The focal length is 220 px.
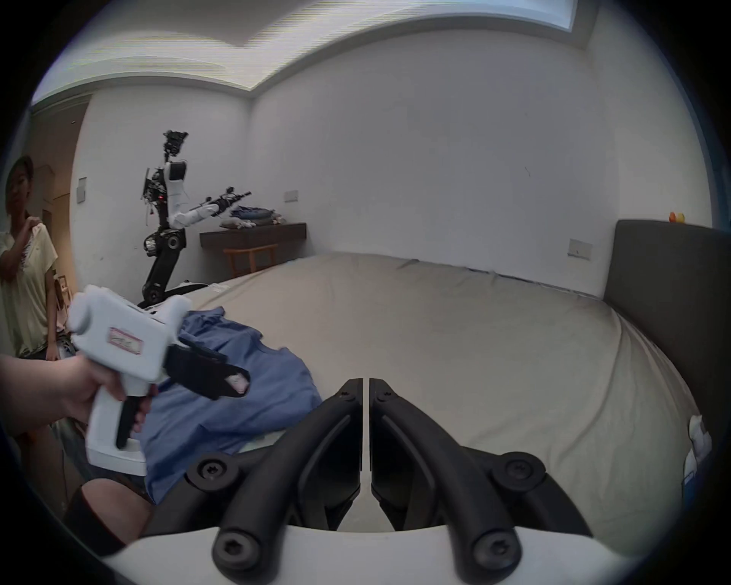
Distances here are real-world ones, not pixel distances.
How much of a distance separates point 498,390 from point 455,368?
88mm

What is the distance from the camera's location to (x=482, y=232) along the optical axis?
1.10 meters

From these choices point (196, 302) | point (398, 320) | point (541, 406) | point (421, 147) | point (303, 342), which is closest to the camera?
point (541, 406)

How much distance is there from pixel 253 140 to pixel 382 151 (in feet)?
5.24

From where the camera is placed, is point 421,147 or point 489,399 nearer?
point 489,399

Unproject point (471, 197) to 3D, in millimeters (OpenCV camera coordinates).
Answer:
(602, -541, 1063)

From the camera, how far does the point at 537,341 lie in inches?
15.80

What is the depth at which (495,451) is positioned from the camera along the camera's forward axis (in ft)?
0.64

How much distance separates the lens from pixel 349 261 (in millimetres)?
1151

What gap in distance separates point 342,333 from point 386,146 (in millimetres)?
1274

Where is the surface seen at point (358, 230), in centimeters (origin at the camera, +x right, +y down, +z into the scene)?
(-5.1, -44.8, 151.2)

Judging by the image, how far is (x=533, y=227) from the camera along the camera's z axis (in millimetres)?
930

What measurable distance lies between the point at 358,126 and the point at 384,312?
1379mm

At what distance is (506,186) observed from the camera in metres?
0.94

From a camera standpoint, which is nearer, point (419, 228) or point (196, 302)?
point (196, 302)

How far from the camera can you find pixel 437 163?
42.65 inches

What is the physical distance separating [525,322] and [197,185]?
261.6cm

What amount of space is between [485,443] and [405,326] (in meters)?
0.32

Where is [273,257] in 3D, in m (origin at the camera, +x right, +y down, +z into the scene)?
(-0.762, -0.299, 1.694)

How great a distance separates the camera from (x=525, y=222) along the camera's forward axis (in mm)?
943

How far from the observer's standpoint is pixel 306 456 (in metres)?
0.05

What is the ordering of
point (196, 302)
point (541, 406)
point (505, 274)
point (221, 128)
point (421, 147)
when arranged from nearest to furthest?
point (541, 406) < point (196, 302) < point (505, 274) < point (421, 147) < point (221, 128)
